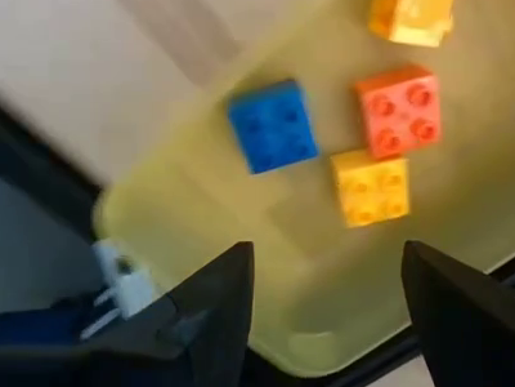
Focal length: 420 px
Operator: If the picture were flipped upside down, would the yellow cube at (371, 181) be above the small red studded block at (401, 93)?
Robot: yes
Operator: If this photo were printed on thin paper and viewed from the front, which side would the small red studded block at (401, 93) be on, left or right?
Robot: right
